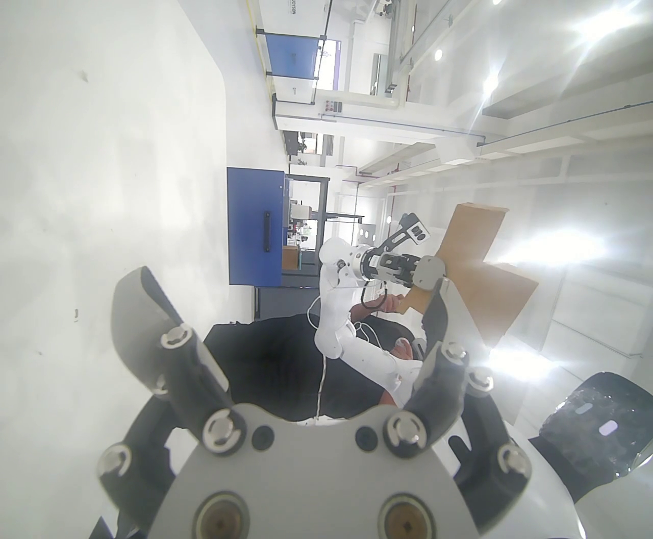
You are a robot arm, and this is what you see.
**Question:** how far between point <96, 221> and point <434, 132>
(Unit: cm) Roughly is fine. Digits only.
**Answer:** 642

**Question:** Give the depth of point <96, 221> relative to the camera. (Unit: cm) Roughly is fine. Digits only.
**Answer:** 22

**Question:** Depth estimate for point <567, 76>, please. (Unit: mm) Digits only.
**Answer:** 3171

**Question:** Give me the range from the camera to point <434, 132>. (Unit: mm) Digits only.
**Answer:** 5210

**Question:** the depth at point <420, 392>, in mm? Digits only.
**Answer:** 73

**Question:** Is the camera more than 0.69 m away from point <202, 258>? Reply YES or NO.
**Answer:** NO

